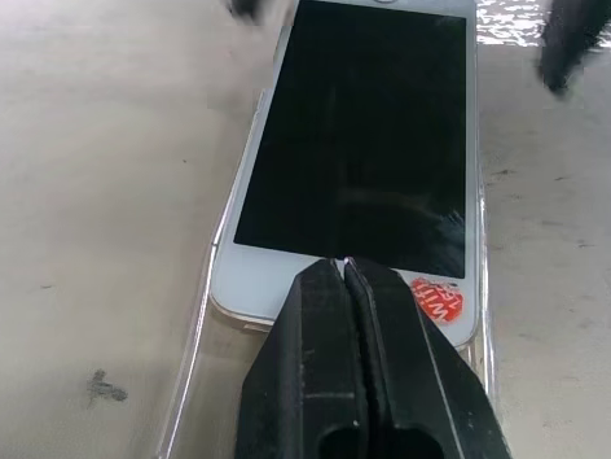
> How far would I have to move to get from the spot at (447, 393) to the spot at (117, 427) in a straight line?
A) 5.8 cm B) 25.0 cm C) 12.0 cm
A)
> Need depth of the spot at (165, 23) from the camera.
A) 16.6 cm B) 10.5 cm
A)
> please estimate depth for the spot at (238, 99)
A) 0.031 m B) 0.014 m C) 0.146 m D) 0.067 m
C)
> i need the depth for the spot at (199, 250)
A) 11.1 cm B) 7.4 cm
A)
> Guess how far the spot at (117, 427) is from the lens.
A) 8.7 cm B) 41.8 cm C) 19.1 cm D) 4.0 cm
A)
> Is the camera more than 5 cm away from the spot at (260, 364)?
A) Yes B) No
A)
